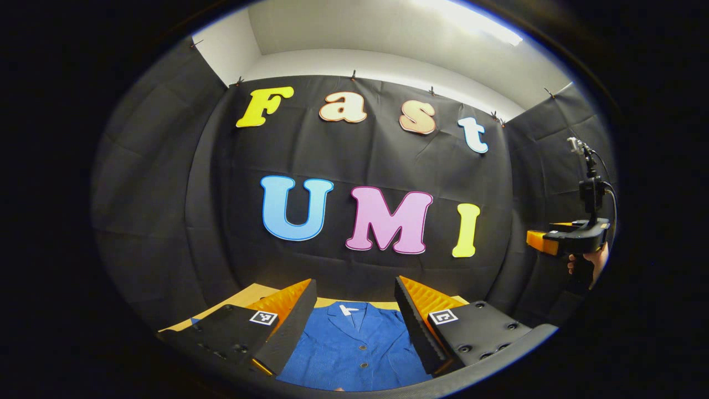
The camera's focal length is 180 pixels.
Looking through the camera, the surface at (440, 183) is about 0.750 m away.
A string stretched from the surface at (346, 231) to the surface at (234, 287) would measure 0.785 m.
The surface at (332, 173) lies at roughly 0.755 m from the camera.
Looking through the camera, the surface at (234, 287) is about 0.741 m away.
The camera is separated from the surface at (452, 130) by 0.752 m.
The surface at (345, 241) is at a depth of 0.748 m.
